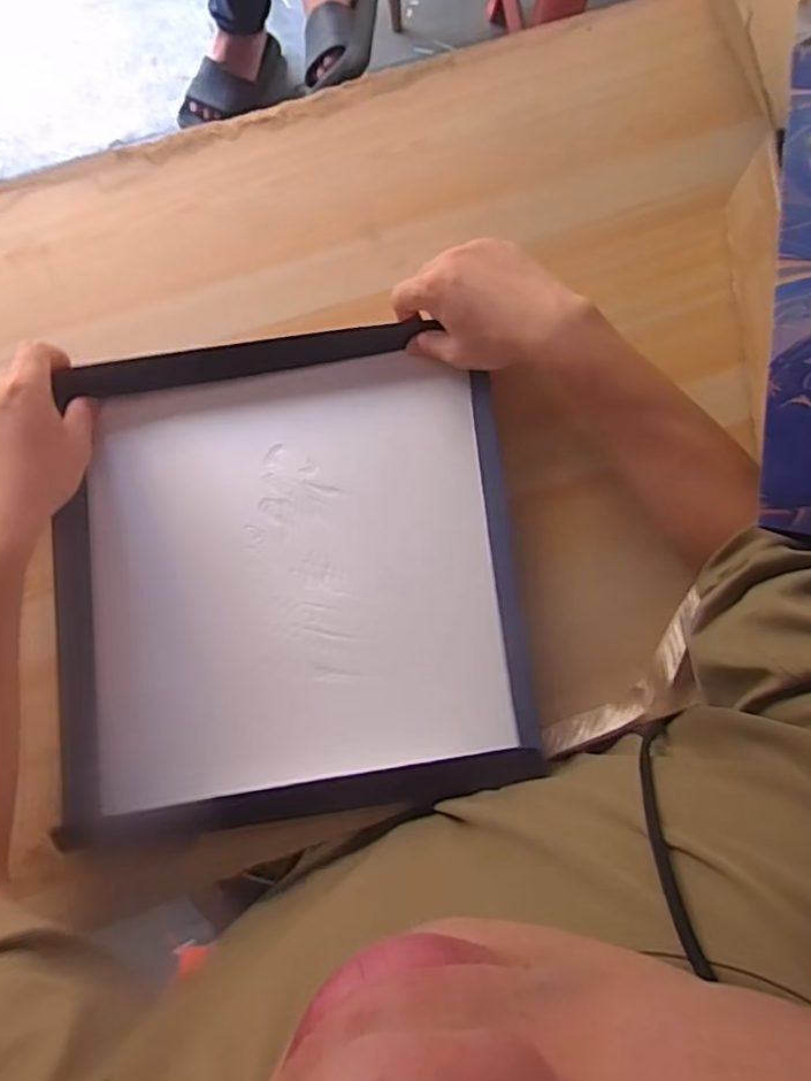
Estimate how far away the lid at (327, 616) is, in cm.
54.0
